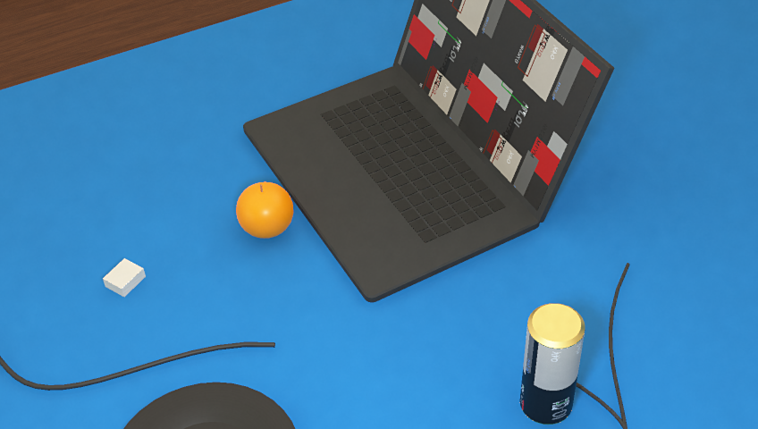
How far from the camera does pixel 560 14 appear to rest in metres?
1.57

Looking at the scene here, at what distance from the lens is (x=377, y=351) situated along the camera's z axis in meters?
1.17

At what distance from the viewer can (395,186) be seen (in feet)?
4.35

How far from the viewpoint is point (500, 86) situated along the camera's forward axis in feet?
4.29

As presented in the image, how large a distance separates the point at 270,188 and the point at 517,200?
0.29 m

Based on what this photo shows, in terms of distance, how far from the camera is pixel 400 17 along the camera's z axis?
158.2 cm

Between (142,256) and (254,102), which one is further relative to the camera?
(254,102)

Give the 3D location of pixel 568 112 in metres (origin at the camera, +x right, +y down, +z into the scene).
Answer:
(0.209, -0.113, 1.216)

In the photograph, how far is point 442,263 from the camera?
48.69 inches

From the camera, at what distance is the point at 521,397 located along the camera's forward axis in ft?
3.60

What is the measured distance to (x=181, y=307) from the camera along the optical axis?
1.22m

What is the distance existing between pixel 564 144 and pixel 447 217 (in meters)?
0.16

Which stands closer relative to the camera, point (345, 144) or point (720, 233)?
point (720, 233)

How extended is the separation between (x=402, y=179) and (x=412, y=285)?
0.16 meters

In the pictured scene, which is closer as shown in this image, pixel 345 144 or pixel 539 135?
pixel 539 135

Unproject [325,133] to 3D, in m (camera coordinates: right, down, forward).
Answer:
(-0.068, -0.103, 1.395)

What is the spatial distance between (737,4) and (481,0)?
471 millimetres
